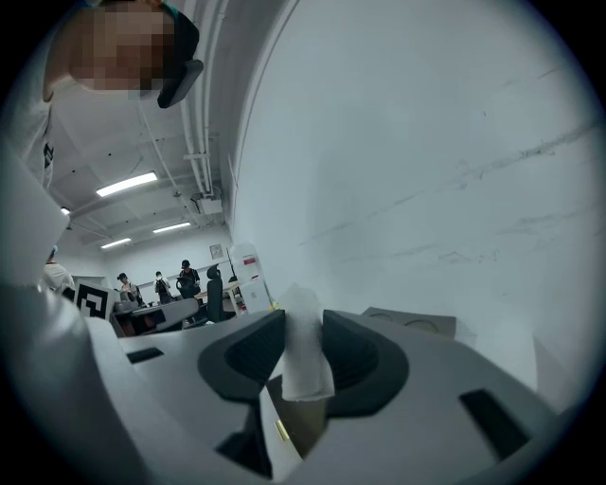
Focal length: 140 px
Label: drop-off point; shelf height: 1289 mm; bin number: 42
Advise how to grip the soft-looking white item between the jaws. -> Gently, without squeezing hard
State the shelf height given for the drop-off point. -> 1289 mm
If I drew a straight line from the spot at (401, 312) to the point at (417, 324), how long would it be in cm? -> 6.5
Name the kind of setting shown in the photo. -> An indoor workspace
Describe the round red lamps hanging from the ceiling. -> The ceiling lights are not round and red; they are long, white strip lights.
